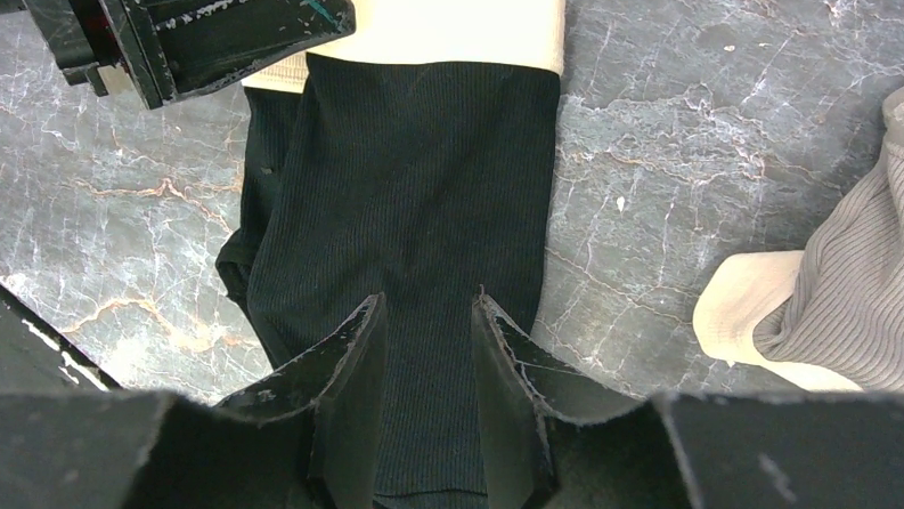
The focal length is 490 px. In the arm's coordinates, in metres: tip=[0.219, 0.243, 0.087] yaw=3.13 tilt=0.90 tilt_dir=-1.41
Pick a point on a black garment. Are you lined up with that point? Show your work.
Black garment: pixel (401, 156)
Going straight down, the gripper lands at: (465, 286)
Error right in the picture ~ -0.027 m
Error up in the picture ~ 0.057 m
Picture right, in the arm's axes = (cos(yaw), sin(yaw)) = (cos(3.13), sin(3.13)) = (-1.000, 0.012)
Picture up, in the arm's axes = (-sin(yaw), cos(yaw)) = (-0.012, -1.000)
Move = error right * picture right + error up * picture up = -0.027 * (-1.000, 0.012) + 0.057 * (-0.012, -1.000) = (0.026, -0.057) m
Goal = tip + move = (0.219, 0.243) + (0.026, -0.057) = (0.245, 0.186) m
Length of the move = sqrt(0.026**2 + (-0.057)**2) = 0.063 m
Lined up (within 0.02 m)? 0.063 >= 0.02, so no
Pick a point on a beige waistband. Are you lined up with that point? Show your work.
Beige waistband: pixel (485, 18)
Going straight down, the gripper lands at: (465, 286)
Error right in the picture ~ 0.011 m
Error up in the picture ~ 0.110 m
Picture right, in the arm's axes = (cos(yaw), sin(yaw)) = (cos(3.13), sin(3.13)) = (-1.000, 0.012)
Picture up, in the arm's axes = (-sin(yaw), cos(yaw)) = (-0.012, -1.000)
Move = error right * picture right + error up * picture up = 0.011 * (-1.000, 0.012) + 0.110 * (-0.012, -1.000) = (-0.012, -0.110) m
Goal = tip + move = (0.219, 0.243) + (-0.012, -0.110) = (0.207, 0.133) m
Length of the move = sqrt((-0.012)**2 + (-0.110)**2) = 0.111 m
Lined up (within 0.02 m)? 0.111 >= 0.02, so no
